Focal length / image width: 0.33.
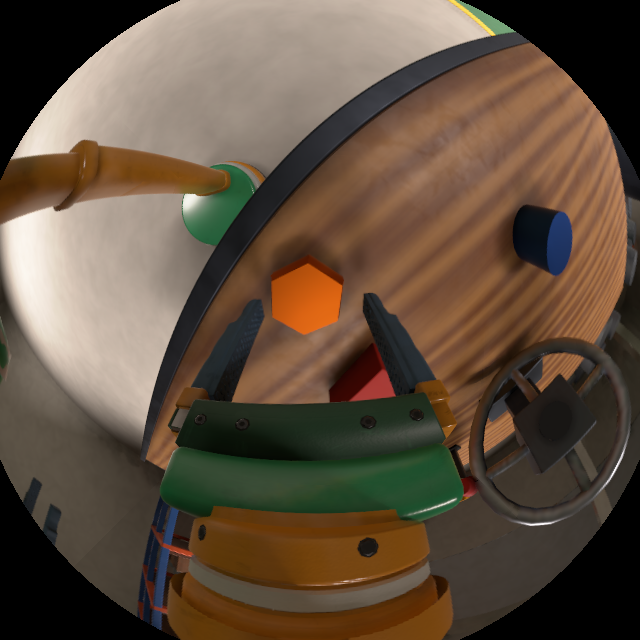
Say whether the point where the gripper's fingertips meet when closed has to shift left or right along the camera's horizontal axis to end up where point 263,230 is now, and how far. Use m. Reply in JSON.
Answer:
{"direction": "left", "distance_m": 0.043}

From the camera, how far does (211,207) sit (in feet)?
2.264

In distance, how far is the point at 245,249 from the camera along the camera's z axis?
6.36 inches

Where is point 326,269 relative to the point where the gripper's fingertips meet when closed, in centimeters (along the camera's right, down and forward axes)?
(1.1, -2.8, -0.3)

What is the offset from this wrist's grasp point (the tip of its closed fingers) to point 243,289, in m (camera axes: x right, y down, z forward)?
(-0.068, -0.018, 0.026)

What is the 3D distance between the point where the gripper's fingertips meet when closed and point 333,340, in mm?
70

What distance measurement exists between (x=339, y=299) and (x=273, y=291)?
0.175 ft

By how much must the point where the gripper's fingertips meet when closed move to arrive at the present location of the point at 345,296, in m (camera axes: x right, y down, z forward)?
(0.030, -0.011, 0.033)

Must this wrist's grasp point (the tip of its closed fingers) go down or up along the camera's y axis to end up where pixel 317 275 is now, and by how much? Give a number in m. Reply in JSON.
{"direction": "up", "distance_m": 0.022}

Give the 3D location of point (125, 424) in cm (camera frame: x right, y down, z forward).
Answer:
(-322.4, 173.2, 210.0)

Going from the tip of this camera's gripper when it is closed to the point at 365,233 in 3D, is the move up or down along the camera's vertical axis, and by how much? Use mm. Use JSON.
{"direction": "up", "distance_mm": 64}

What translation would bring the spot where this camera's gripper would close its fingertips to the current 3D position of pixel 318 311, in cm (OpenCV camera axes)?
(0.5, 0.5, 0.6)

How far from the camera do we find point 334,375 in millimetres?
252

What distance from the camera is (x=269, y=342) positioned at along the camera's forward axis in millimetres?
225

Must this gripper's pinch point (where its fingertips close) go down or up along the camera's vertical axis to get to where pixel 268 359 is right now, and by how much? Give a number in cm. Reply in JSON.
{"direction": "down", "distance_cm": 5.8}

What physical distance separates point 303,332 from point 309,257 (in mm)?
65

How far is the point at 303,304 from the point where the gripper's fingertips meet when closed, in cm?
0.8

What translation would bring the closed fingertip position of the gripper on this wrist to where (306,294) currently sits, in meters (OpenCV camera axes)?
(-0.005, -0.008, -0.002)

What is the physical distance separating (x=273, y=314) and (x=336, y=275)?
62 millimetres

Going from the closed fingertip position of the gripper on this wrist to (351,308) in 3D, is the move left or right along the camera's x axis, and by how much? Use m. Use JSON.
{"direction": "right", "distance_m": 0.037}
